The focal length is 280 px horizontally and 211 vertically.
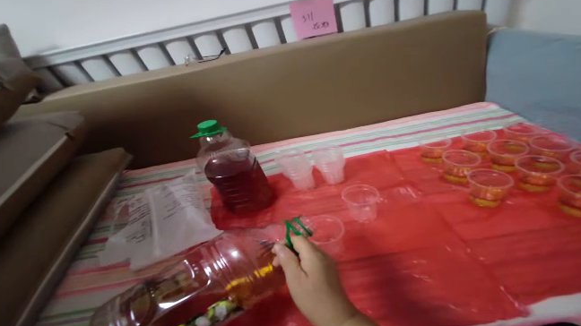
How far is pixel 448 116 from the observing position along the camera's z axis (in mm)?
872

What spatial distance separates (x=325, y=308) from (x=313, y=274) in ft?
0.127

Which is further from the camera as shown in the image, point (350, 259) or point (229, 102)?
point (229, 102)

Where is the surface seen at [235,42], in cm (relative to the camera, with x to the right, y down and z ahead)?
(-18.9, -54.7, 89.8)

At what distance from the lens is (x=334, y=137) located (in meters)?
0.862

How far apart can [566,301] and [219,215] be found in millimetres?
595

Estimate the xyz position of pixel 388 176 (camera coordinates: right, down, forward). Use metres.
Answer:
(0.231, 0.040, 0.672)

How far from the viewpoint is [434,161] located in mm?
687

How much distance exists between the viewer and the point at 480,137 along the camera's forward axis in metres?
0.652

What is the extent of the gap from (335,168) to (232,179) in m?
0.236

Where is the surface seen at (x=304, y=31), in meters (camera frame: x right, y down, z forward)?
(0.047, -0.578, 0.865)

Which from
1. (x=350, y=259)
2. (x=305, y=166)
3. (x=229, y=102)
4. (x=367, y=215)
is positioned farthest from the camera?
(x=229, y=102)

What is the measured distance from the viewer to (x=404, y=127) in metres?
0.851

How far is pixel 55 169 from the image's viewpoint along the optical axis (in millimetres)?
661

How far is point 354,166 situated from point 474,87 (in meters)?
0.594

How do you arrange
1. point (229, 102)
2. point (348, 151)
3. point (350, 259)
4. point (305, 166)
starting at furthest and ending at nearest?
point (229, 102), point (348, 151), point (305, 166), point (350, 259)

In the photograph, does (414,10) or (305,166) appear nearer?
(305,166)

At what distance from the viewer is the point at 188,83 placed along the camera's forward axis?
31.36 inches

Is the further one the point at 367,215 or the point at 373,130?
the point at 373,130

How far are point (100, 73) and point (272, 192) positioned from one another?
857 millimetres

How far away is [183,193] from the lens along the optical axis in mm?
692

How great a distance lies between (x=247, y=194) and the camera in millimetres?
660

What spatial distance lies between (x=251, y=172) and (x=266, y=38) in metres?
0.658
